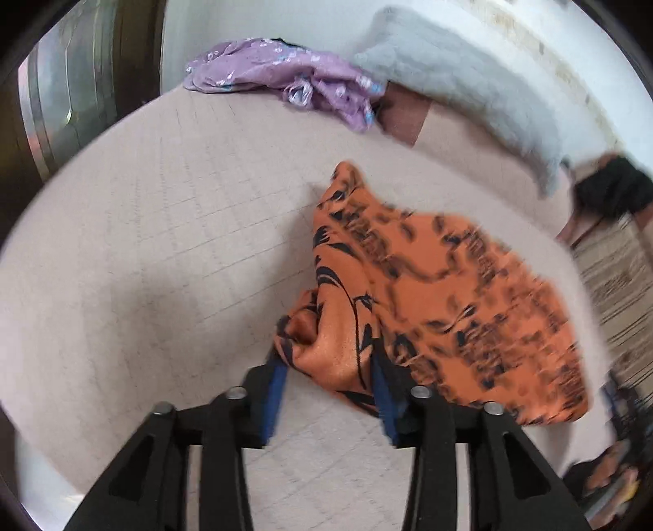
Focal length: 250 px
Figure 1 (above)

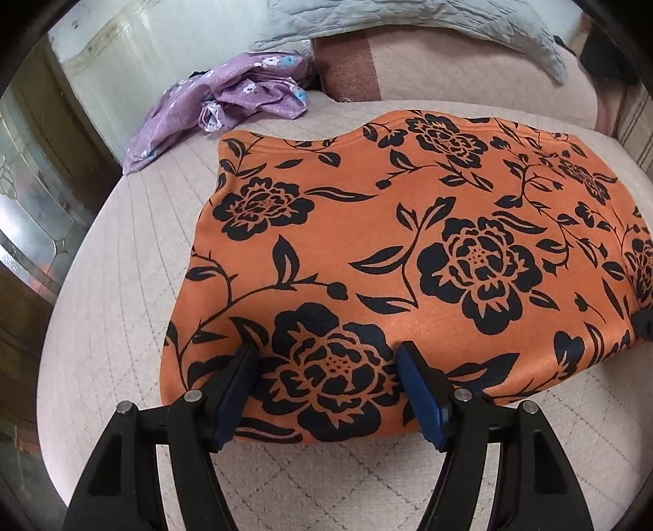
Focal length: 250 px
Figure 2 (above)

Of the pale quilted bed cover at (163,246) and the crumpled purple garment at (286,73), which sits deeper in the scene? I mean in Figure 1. crumpled purple garment
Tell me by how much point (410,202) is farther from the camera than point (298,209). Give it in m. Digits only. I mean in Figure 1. 0.089
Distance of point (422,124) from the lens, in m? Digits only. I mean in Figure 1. 0.498
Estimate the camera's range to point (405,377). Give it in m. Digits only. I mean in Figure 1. 0.089
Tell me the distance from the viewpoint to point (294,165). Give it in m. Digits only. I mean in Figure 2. 0.210
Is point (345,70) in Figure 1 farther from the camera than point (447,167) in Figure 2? yep
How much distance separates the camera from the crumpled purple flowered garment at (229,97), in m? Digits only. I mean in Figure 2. 0.307
